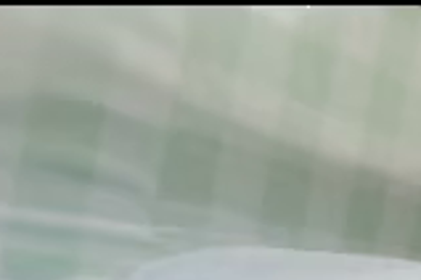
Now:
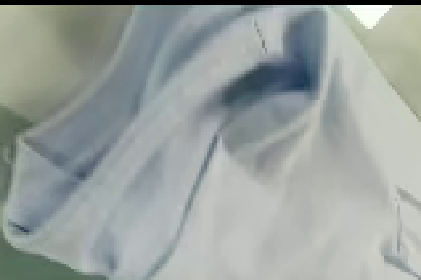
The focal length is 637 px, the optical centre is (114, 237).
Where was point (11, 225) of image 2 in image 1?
out of view
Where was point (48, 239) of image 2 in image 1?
out of view
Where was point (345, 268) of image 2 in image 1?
out of view
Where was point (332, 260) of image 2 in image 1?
out of view
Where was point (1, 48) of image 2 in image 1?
out of view
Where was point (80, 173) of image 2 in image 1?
out of view
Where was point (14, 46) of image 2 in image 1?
out of view
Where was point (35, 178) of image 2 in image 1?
out of view
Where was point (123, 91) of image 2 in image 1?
out of view
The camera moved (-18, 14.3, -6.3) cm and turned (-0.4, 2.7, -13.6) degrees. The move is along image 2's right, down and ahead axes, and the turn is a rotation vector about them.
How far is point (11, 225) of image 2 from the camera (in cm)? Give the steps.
In image 1: out of view, so can't triangulate
Depth ~ 26.9 cm
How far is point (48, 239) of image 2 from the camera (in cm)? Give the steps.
In image 1: out of view, so can't triangulate
Depth ~ 27.7 cm
